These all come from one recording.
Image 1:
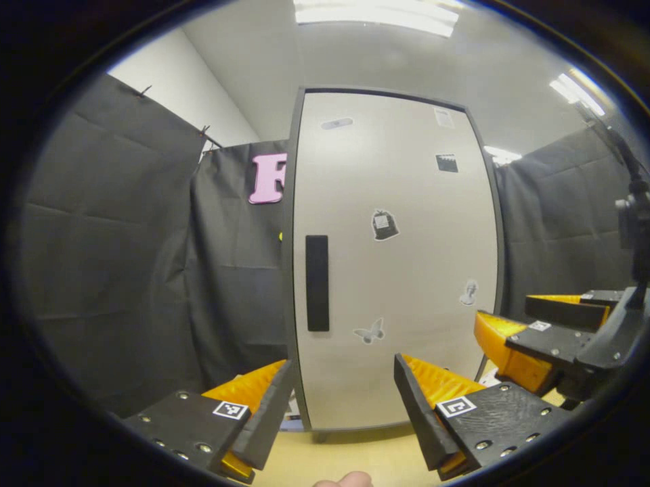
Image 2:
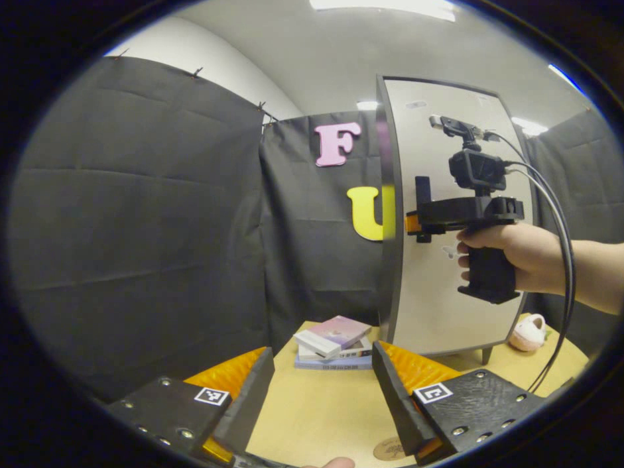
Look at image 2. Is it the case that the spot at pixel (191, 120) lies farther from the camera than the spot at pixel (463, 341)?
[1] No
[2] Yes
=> [2]
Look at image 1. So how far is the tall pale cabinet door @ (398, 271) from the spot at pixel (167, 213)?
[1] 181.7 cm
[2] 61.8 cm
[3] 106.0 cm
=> [3]
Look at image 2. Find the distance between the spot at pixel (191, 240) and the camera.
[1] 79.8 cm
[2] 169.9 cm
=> [1]
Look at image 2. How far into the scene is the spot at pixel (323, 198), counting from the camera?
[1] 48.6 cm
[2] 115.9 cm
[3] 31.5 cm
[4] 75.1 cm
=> [2]
